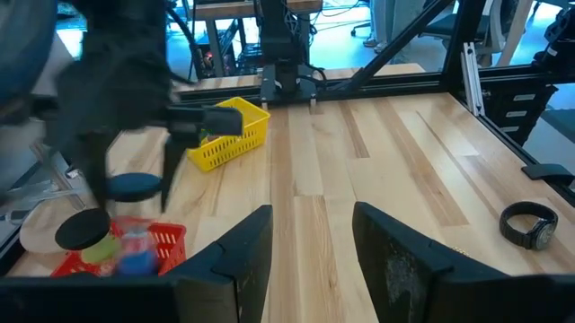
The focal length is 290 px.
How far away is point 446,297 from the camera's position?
2.13 inches

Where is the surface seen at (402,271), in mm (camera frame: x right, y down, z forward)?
(27, 26, 70)

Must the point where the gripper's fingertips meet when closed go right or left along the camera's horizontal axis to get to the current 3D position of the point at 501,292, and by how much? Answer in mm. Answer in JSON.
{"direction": "right", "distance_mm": 21}

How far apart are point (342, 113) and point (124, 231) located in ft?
1.512

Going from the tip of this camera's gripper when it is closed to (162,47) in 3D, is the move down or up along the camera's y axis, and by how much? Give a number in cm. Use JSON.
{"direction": "up", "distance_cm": 10.9}

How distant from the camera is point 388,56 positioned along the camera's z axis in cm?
59.6

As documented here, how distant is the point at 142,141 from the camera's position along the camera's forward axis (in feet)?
1.892

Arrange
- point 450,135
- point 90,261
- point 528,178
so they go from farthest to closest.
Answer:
point 450,135 > point 528,178 > point 90,261

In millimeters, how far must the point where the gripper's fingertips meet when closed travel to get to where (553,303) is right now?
77

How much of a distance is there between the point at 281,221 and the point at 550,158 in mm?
2004

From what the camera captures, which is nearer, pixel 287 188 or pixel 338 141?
pixel 287 188

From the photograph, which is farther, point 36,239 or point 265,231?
point 36,239

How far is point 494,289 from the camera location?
4.3 centimetres

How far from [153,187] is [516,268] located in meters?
0.386

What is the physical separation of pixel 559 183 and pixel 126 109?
1.779ft

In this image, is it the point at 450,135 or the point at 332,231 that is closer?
the point at 332,231

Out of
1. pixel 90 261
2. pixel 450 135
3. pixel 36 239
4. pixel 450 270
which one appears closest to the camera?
pixel 450 270

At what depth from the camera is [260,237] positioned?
0.077 m

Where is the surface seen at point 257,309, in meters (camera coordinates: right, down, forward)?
(-0.009, 0.039, 0.078)

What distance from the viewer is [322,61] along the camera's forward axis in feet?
9.407

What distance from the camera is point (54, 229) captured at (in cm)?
36.2

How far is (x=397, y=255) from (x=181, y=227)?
287 mm

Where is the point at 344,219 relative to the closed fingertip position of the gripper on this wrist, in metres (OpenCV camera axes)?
(0.063, 0.054, 0.278)

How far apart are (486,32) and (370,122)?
1880 mm

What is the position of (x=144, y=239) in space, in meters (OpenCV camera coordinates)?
(-0.142, 0.074, 0.284)

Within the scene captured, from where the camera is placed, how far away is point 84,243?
0.253m

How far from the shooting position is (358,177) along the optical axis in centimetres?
45.0
